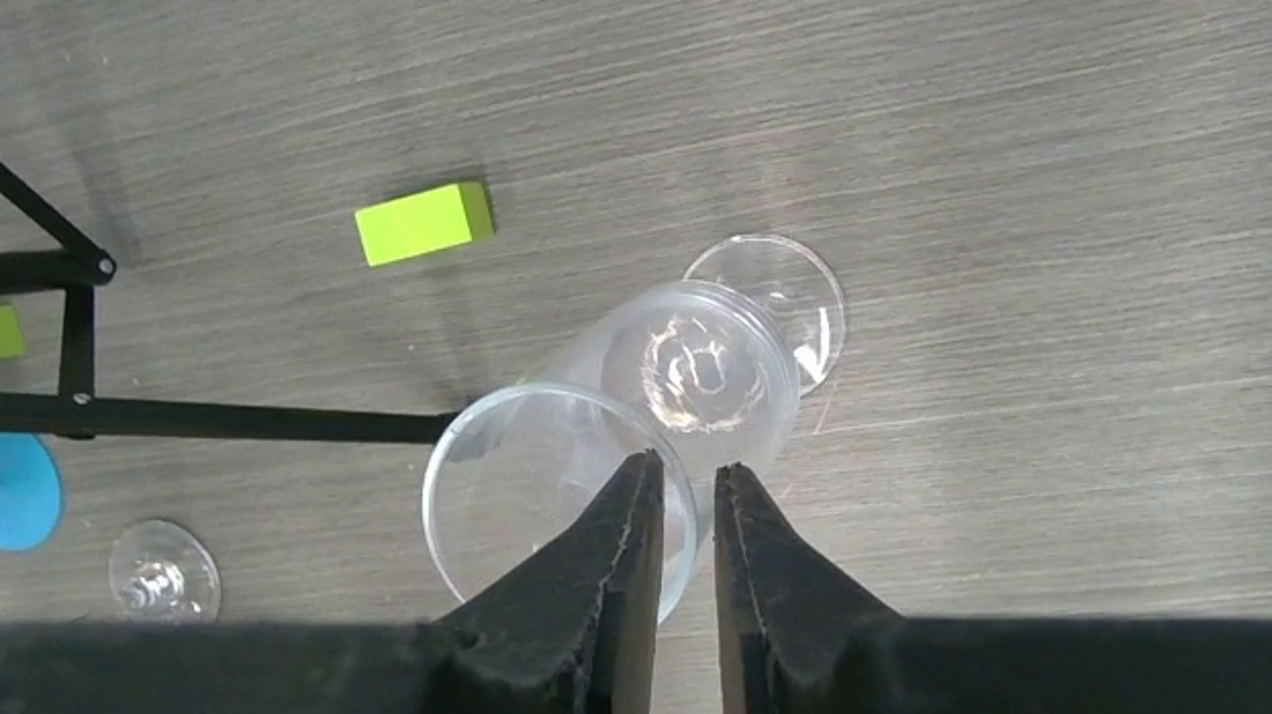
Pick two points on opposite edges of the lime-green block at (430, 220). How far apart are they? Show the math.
Physical span ≈ 5.6 cm
Edge pixels: (362, 239), (488, 205)
Span in the image = √((488 - 362)² + (239 - 205)²) = 131 px
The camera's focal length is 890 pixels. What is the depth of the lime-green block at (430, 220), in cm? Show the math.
Depth = focal length × physical span / span in the image = 890 × 5.6 / 131 = 38.0 cm
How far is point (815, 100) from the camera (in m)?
0.355
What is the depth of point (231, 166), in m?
0.410
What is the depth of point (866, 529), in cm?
38.4
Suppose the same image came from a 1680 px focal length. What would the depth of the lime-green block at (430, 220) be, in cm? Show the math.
Depth = focal length × physical span / span in the image = 1680 × 5.6 / 131 = 71.8 cm
